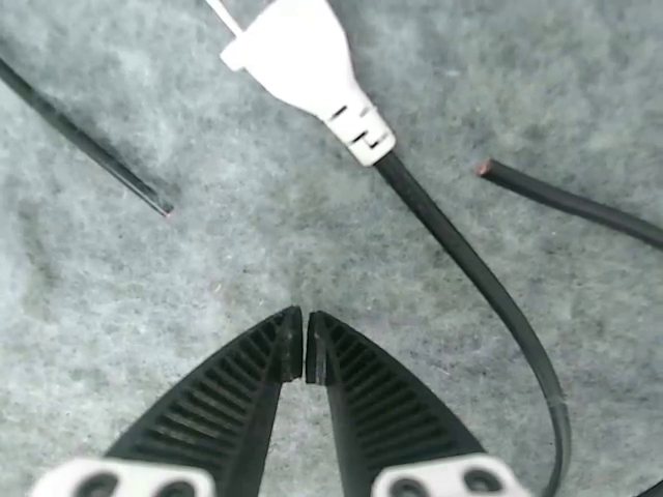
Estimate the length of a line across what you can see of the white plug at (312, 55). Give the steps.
True span ≈ 1.9 cm
Edge pixels: (280, 100), (338, 21)
Span in pixels = √((338 - 280)² + (100 - 21)²) = 98 px
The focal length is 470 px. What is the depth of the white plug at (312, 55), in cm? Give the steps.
Distance from the camera = focal length × true span / span in pixels = 470 × 1.9 / 98 = 9.1 cm
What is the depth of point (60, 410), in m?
0.136
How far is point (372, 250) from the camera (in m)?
0.118
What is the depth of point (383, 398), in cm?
9.3
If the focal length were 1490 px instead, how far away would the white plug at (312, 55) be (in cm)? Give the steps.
Distance from the camera = focal length × true span / span in pixels = 1490 × 1.9 / 98 = 28.9 cm
